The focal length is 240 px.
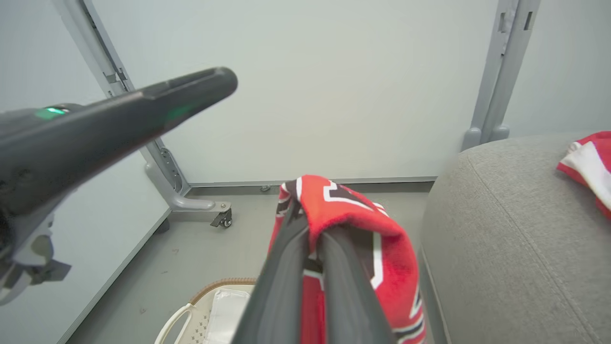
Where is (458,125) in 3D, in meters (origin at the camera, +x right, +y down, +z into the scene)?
(0.402, -0.121, 0.606)

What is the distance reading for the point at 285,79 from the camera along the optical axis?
606mm

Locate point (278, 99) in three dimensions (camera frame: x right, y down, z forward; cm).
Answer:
(-7.2, -19.8, 64.0)

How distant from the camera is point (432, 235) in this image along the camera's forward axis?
0.414 m

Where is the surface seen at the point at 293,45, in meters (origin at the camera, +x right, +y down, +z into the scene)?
(-0.028, -0.300, 0.555)

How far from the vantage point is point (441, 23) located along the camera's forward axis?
1.606 feet

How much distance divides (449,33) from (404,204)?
0.467 m

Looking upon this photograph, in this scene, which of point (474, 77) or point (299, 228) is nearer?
point (299, 228)

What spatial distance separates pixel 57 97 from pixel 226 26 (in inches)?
15.55

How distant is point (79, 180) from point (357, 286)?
3.70 inches

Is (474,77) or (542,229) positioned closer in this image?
(542,229)

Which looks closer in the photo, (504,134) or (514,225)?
(514,225)

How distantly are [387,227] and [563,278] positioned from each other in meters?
0.241

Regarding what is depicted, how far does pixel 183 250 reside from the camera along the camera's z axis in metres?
0.726

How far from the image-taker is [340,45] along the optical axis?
0.542 metres

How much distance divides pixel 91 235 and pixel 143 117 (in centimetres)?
65.8

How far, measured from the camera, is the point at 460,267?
12.09 inches

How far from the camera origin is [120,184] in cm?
60.8

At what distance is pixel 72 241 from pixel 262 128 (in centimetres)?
52.1

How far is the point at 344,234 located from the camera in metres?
0.078

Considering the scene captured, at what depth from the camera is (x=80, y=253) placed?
1.678 ft

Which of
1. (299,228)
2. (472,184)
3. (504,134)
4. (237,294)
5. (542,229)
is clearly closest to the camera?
(299,228)

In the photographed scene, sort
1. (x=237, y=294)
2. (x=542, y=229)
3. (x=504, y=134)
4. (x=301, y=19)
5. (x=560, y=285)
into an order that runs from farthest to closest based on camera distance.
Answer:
1. (x=504, y=134)
2. (x=301, y=19)
3. (x=237, y=294)
4. (x=542, y=229)
5. (x=560, y=285)
